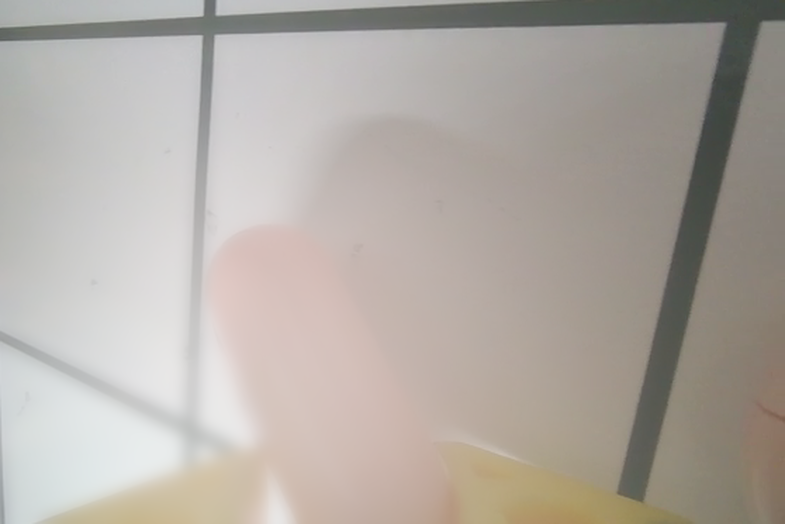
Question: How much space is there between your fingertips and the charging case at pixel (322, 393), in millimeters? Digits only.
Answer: 18

